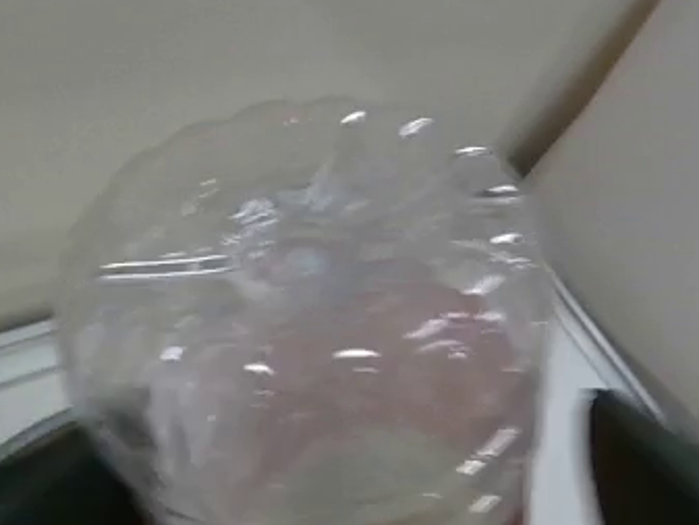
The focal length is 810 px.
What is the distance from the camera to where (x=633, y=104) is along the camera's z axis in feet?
2.633

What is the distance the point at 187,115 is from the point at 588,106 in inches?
18.49

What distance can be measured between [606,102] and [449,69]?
236mm

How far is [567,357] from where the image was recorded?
0.791 metres

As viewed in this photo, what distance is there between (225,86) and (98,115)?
3.30 inches

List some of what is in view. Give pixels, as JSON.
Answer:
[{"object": "bottle", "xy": [326, 430]}]

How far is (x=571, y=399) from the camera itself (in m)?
0.759

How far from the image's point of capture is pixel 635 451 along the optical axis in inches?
4.66

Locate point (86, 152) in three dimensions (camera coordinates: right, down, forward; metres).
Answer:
(-0.160, -0.066, 0.511)

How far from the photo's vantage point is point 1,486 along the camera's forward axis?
0.098 m

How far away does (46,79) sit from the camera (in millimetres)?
451

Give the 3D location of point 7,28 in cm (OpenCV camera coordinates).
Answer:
(-16.5, -11.3, 41.2)

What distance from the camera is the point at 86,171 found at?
52.5 cm

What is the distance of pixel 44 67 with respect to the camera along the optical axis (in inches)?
17.47

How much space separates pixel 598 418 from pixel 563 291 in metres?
0.743

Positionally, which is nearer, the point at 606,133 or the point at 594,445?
the point at 594,445
